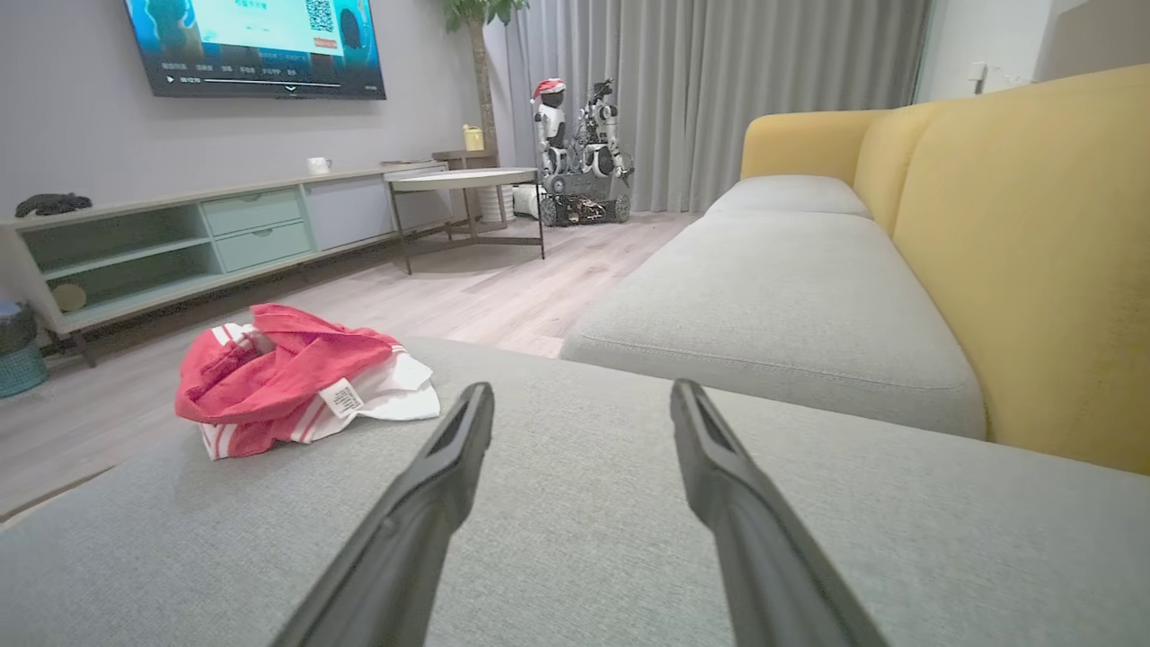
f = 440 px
Distance (the white care label at column 341, row 396, the yellow backrest at column 1024, row 209) (m) = 0.83
the garment at column 257, row 371 z distance from camera (m) = 0.40
the garment at column 257, row 371_width (m) = 0.13
